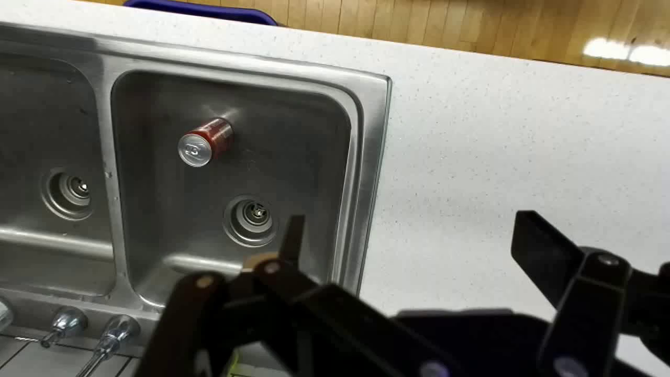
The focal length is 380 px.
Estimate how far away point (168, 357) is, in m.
0.080
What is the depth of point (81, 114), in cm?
70.8
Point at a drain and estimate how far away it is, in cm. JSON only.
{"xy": [249, 224], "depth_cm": 79.5}
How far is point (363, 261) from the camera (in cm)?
61.5
